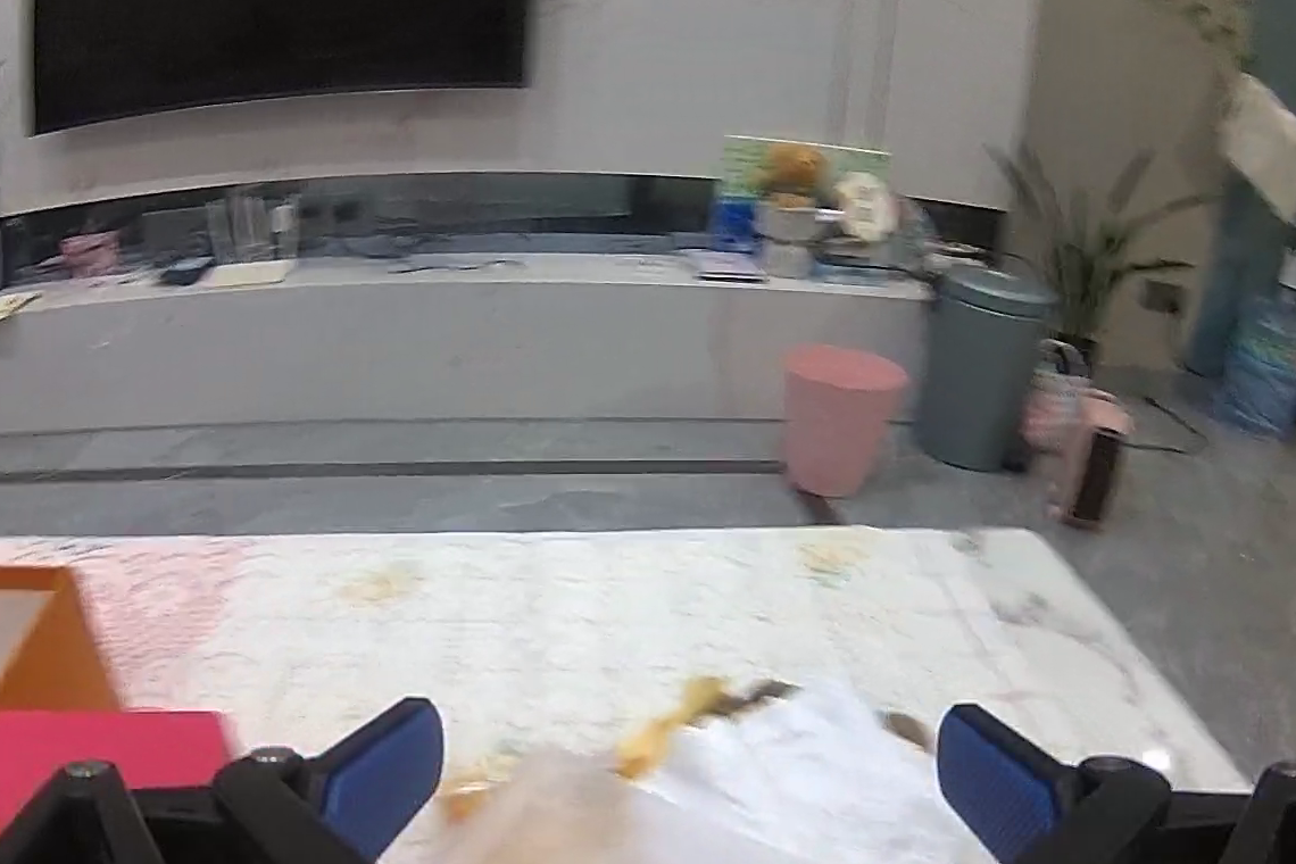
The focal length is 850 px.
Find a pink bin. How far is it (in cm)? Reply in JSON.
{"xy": [838, 421], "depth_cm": 145.9}
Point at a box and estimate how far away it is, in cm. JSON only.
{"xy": [42, 642], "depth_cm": 29.8}
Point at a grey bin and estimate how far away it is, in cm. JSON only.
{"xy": [986, 375], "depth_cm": 161.7}
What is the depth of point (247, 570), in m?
0.540
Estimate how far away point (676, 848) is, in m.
0.306
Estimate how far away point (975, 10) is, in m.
1.658
